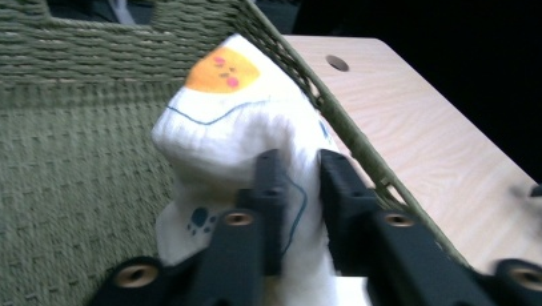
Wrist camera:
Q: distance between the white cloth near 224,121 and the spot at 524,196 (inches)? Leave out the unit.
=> 23.7
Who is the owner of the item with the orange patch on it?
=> The photo does not show who owns that item.
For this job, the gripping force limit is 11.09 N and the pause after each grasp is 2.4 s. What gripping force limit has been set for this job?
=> The gripping force limit has been set to 11.09 N.
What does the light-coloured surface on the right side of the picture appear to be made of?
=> Wood or a wood-effect laminate
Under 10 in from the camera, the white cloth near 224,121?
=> Yes
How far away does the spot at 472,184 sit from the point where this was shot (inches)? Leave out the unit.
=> 18.0
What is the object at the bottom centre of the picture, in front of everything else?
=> A black robotic gripper
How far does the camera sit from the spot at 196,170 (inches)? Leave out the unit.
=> 5.0
